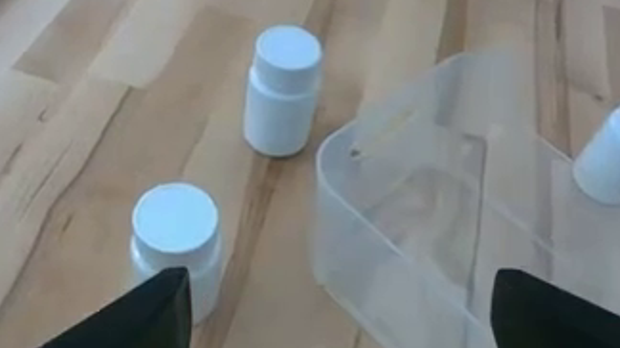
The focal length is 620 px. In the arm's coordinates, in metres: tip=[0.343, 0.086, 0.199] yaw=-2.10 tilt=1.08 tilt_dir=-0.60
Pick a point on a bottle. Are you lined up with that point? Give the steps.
Bottle: pixel (286, 73)
Where the gripper would land if lowered straight down: below the image
Error right in the image ~ 0.003 m
Error up in the image ~ 0.214 m
Image right, in the arm's axes = (cos(yaw), sin(yaw)) = (cos(-2.10), sin(-2.10)) = (-0.505, -0.863)
Image up, in the arm's axes = (-sin(yaw), cos(yaw)) = (0.863, -0.505)
Move = error right * image right + error up * image up = 0.003 * (-0.505, -0.863) + 0.214 * (0.863, -0.505) = (0.183, -0.111) m
Goal = tip + move = (0.343, 0.086) + (0.183, -0.111) = (0.526, -0.025) m
Length of the move = sqrt(0.183**2 + (-0.111)**2) = 0.214 m
Lined up (within 0.02 m)? 0.214 >= 0.02, so no
